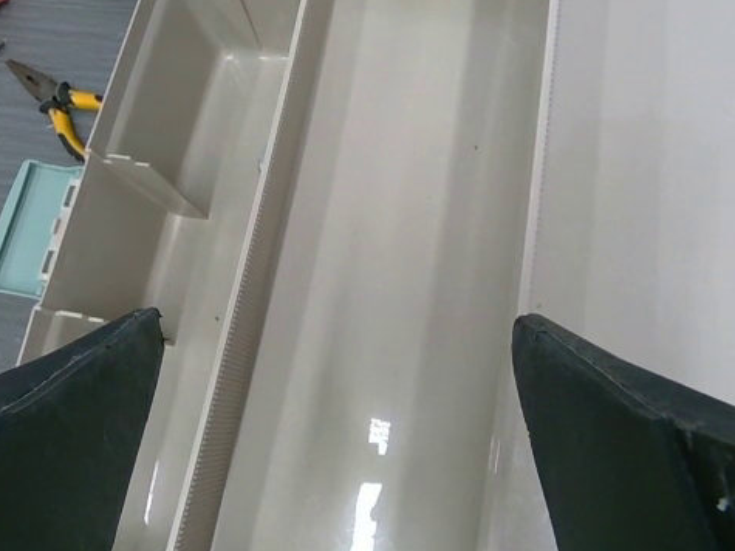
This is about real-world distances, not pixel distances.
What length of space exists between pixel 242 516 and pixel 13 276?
21.3 centimetres

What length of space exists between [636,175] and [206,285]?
0.313 m

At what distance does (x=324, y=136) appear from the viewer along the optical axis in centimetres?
33.5

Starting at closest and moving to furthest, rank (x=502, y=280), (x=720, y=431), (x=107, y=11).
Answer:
(x=720, y=431) < (x=502, y=280) < (x=107, y=11)

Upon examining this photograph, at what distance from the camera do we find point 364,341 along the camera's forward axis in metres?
0.305

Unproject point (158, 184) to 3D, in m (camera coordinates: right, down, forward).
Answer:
(-0.142, -0.061, 0.404)

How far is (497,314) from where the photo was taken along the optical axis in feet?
0.988

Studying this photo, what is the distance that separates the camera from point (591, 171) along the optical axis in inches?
9.69

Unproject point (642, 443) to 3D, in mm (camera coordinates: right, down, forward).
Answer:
(39, 24, 87)

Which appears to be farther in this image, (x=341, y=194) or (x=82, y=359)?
(x=341, y=194)

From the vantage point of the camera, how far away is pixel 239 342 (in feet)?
0.933

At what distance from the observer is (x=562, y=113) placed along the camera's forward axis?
0.253 metres

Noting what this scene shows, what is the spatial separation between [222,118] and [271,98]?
44 millimetres

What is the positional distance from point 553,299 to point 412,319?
0.283ft

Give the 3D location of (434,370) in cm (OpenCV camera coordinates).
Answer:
(3.2, 4.6, 29.8)

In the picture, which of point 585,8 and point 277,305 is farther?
point 277,305

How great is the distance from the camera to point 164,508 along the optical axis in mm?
415

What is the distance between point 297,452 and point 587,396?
21.3 centimetres

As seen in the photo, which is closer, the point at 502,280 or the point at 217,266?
the point at 502,280

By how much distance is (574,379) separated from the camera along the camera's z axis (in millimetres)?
111

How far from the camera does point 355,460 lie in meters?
0.292

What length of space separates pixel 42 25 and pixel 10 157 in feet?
0.435

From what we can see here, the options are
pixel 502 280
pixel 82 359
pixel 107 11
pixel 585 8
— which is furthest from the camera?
pixel 107 11
